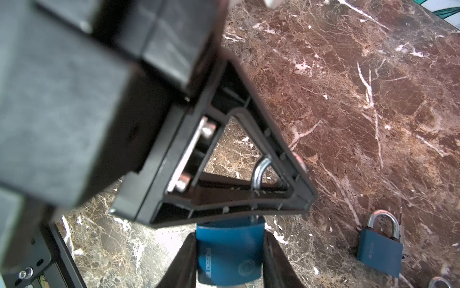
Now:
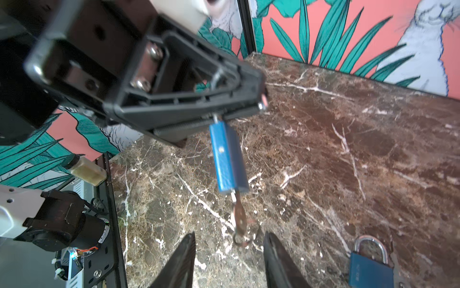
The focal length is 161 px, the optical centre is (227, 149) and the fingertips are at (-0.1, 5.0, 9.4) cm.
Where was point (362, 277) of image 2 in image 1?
[374, 255]
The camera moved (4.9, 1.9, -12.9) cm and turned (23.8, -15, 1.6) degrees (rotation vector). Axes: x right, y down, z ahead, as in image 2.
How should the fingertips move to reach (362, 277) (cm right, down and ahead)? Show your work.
Match in image 1: (374, 255)
Lens distortion: small
With the camera's turn undone = (374, 255) rotated by (-23.8, 15, -1.6) degrees = (687, 528)
Disparity in x = 687 - 362 = 325 px
Pixels from centre = 687 - 227 = 460 px
Depth = (focal length · move right - pixels from centre · move ahead) / disparity = (161 · 4.9 - 460 · (-12.9)) / 325 = (788.9 - (-5934)) / 325 = 6722.9 / 325 = 20.7 cm
Right of the camera ≈ 17.3 cm
Down from the camera ≈ 15.5 cm
From the fingertips = (right, down, depth) - fingertips = (17.3, 15.5, 20.7) - (-0.1, 5.0, 9.4) = (17.4, 10.5, 11.3) cm
Would closing now pinch that exact spot? no
